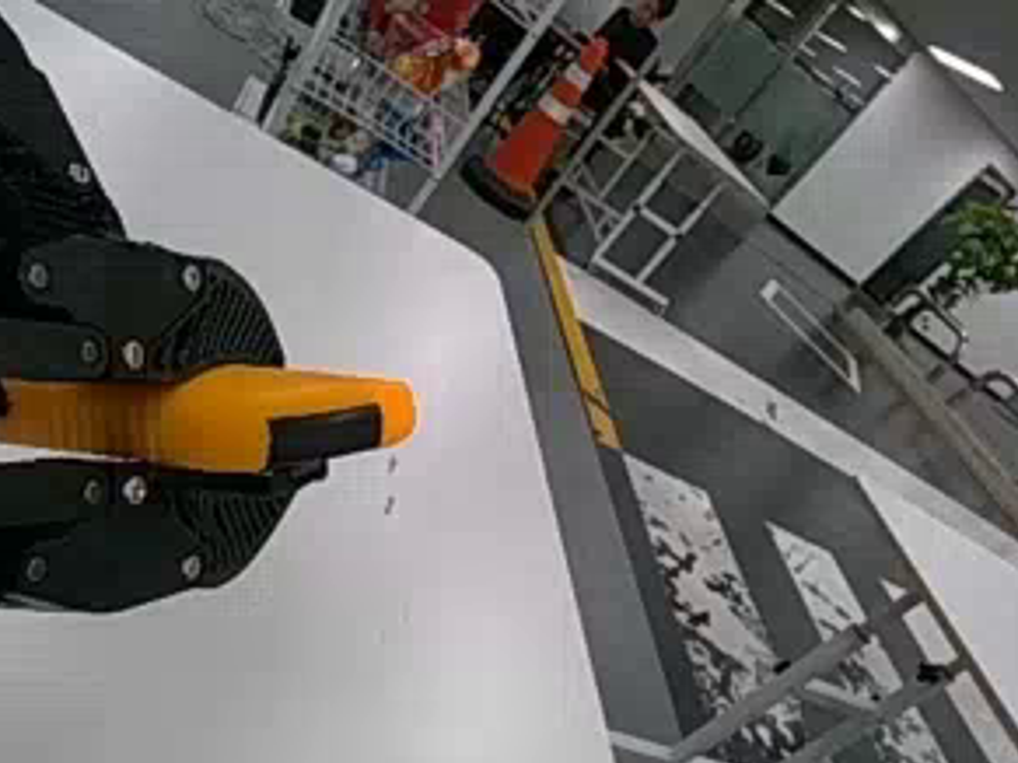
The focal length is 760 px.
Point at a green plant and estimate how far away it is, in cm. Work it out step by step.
Pixel: (988, 271)
Edge pixels: (966, 208), (986, 293)
Span in the image = √((986 − 966)² + (293 − 208)²) = 87 px
Physical span ≈ 80.3 cm
Depth = focal length × physical span ÷ span in the image = 760 × 80.3 ÷ 87 = 701.5 cm
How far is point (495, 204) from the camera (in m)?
3.403
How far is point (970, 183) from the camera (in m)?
6.737
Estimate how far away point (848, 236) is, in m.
7.036
